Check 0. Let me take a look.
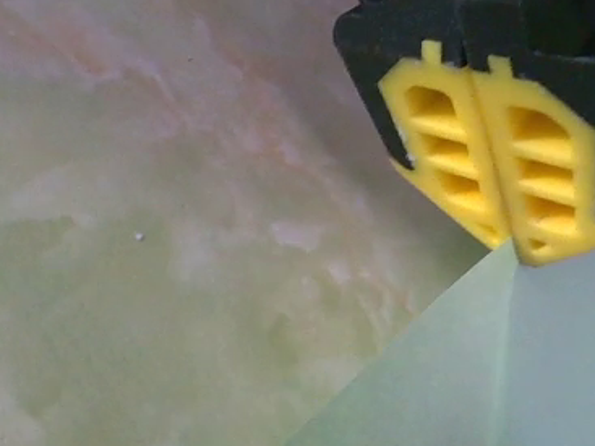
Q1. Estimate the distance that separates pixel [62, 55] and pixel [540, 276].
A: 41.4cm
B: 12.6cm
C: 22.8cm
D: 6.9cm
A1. B: 12.6cm

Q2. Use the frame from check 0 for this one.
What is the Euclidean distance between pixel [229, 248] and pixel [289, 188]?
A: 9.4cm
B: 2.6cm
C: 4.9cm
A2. B: 2.6cm

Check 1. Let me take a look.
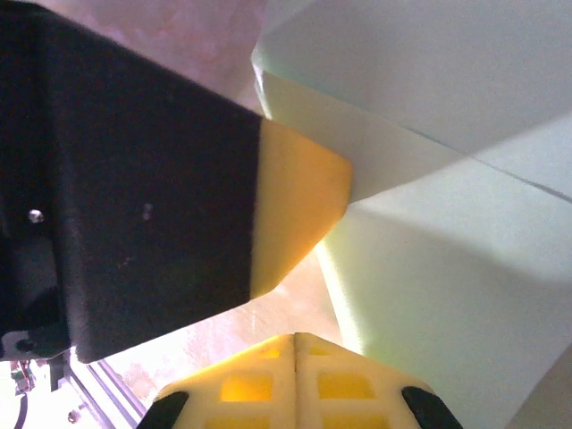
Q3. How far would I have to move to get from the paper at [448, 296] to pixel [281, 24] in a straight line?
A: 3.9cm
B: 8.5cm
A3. B: 8.5cm

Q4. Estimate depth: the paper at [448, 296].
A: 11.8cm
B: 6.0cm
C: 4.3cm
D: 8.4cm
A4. D: 8.4cm

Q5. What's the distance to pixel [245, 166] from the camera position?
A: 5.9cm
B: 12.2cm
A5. A: 5.9cm

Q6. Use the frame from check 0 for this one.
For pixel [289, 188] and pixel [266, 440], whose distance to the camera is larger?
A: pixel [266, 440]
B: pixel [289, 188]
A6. B: pixel [289, 188]

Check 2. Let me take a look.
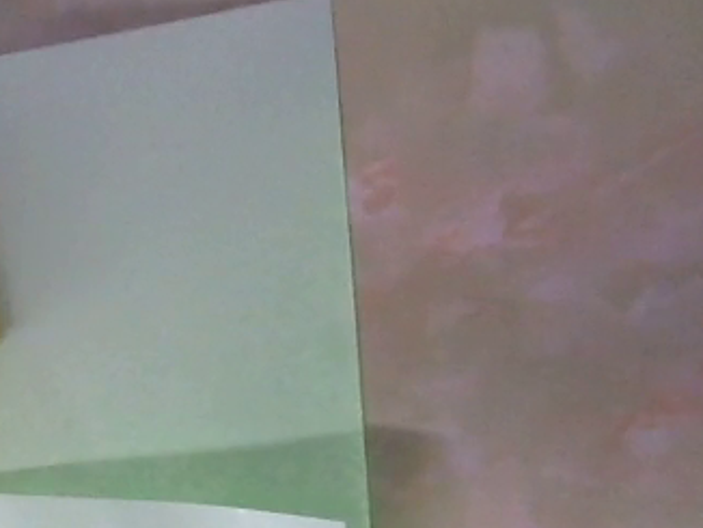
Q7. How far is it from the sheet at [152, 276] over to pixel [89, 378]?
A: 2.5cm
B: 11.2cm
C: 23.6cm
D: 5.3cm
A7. A: 2.5cm

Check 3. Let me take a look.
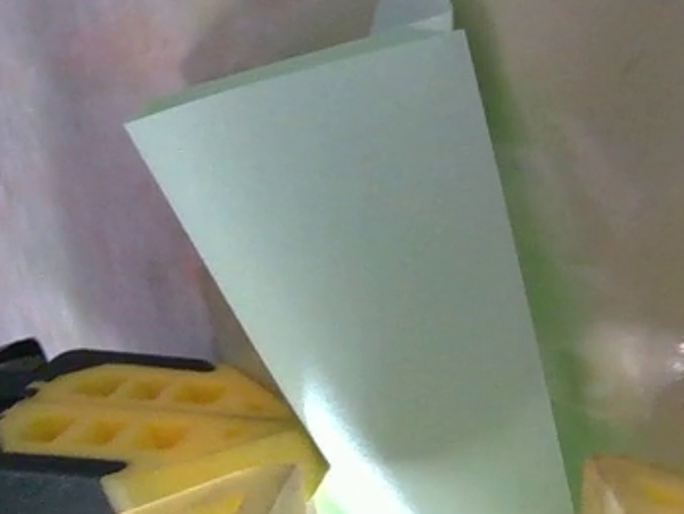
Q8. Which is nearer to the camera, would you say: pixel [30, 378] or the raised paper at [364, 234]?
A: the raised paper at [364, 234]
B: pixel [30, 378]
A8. A: the raised paper at [364, 234]

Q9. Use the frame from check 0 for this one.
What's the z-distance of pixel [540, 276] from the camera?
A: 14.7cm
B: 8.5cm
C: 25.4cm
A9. A: 14.7cm

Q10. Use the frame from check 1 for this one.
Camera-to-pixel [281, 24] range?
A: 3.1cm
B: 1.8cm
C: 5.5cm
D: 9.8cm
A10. D: 9.8cm

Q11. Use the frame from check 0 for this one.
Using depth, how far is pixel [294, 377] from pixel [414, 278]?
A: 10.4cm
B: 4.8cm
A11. B: 4.8cm

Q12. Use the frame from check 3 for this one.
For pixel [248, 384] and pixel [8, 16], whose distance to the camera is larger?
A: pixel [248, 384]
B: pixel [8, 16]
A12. B: pixel [8, 16]

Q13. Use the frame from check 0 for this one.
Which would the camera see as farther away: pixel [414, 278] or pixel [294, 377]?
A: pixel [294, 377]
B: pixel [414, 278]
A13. B: pixel [414, 278]

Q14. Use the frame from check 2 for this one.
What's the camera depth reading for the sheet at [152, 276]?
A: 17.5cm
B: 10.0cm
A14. A: 17.5cm

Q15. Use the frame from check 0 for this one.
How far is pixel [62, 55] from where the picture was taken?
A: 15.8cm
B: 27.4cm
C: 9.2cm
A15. A: 15.8cm

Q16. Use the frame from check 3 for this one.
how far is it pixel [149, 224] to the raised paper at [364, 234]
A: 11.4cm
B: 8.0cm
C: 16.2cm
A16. A: 11.4cm

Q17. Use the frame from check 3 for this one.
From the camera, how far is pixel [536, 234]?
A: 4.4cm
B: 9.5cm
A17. B: 9.5cm

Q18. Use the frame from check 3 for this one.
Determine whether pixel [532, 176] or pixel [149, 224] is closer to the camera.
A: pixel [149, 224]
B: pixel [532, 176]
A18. B: pixel [532, 176]

